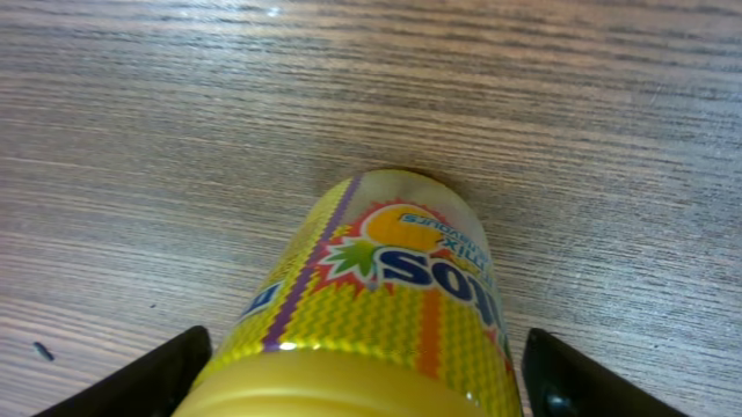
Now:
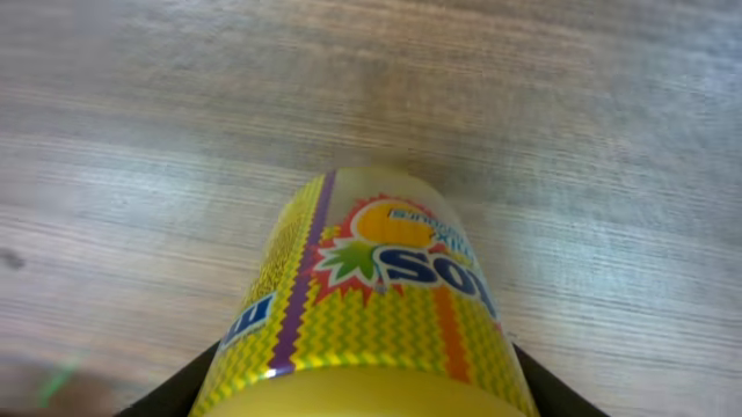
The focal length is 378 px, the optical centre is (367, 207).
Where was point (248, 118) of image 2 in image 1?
[282, 228]
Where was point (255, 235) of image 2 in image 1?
hidden
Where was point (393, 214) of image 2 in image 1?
moved
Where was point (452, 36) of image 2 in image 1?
[507, 148]
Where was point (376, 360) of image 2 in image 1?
moved
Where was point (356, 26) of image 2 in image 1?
[398, 138]
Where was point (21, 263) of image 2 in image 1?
[53, 357]
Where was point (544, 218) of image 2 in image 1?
[620, 338]
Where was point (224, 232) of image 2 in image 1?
hidden
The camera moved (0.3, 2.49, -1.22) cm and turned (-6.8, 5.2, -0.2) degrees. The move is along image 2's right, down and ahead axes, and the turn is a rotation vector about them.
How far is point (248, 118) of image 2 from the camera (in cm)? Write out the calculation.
Same point in image 1: (282, 228)
Lens distortion: small
With the camera's turn undone = (282, 228) rotated by (6.8, -5.2, 0.2) degrees = (245, 183)
Parallax in y = 183 − 118 = 65 px
Pixels from centre = 183 − 207 = -24 px
Depth = (focal length × move down − pixels from centre × move ahead) / parallax = (378 × 2.49 − (-24) × (-1.22)) / 65 = (941.22 − 29.28) / 65 = 911.94 / 65 = 14.0 cm
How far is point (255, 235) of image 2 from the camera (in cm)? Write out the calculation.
Same point in image 1: hidden, so can't triangulate
Estimated depth ≈ 17.0 cm
